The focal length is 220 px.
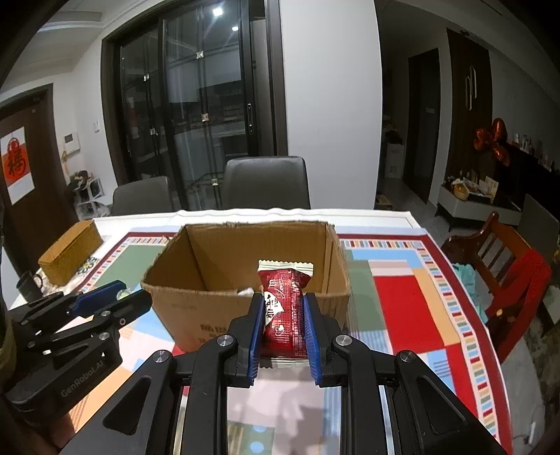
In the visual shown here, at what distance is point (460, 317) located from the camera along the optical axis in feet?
0.935

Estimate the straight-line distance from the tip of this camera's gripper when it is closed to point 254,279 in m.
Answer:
0.244

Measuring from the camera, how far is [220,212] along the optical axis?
69.1cm

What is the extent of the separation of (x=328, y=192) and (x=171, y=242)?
4.078 feet

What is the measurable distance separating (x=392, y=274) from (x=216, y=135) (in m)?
1.435

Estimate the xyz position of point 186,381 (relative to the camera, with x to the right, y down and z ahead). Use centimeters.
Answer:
(-3.5, 5.1, 6.0)

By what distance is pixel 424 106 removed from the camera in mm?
2015

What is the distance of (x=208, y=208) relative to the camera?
1.710 m

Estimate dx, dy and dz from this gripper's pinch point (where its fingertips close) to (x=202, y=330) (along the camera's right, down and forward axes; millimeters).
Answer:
(-98, 71, 102)

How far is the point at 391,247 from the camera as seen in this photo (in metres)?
0.486

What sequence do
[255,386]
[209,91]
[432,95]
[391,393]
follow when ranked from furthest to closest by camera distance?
[432,95] > [209,91] > [255,386] > [391,393]

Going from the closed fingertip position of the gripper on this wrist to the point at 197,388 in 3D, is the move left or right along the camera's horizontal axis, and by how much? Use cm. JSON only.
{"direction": "left", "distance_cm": 2.6}

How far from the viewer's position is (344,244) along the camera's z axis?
20.03 inches

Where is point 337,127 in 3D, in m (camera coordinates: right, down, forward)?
(0.328, -0.679, 1.141)

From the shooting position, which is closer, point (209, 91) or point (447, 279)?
point (447, 279)

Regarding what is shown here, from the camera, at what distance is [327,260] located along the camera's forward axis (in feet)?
1.057

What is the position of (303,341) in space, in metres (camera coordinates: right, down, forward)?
(0.010, 0.050, 0.099)

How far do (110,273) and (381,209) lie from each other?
1.881 meters

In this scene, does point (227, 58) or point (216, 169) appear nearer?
point (227, 58)

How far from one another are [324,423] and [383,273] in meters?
0.314

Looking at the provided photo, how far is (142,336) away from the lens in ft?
0.988

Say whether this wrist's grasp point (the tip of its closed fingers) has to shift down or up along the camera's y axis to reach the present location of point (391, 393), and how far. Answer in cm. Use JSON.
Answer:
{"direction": "down", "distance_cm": 1.8}

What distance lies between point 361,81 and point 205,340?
139.1cm

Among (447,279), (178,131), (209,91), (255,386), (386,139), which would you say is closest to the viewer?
(255,386)

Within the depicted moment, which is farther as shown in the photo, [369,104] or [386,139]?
[386,139]

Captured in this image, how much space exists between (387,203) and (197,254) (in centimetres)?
182.9

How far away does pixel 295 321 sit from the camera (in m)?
0.103
